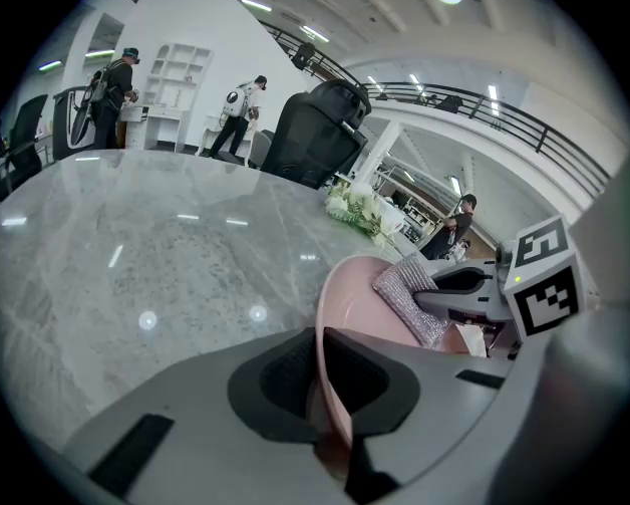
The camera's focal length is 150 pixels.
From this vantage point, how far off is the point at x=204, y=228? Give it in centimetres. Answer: 14.4 cm
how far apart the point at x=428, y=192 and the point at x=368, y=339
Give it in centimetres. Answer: 501.2 cm
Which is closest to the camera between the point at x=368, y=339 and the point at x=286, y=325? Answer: the point at x=368, y=339
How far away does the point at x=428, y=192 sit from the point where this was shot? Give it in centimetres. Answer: 352.5 cm
